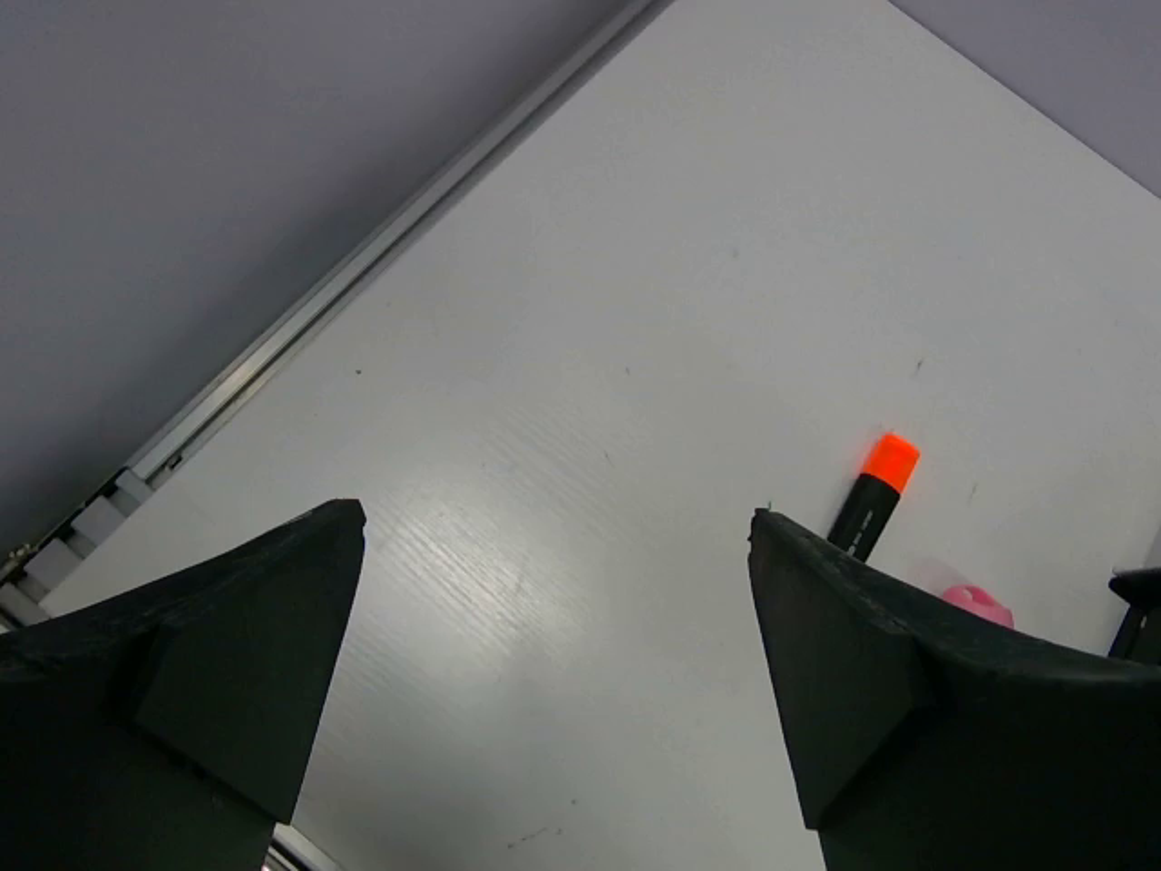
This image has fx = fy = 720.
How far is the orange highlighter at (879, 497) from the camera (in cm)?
40.7
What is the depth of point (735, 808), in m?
0.371
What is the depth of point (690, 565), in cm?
40.4
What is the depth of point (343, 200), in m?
0.426
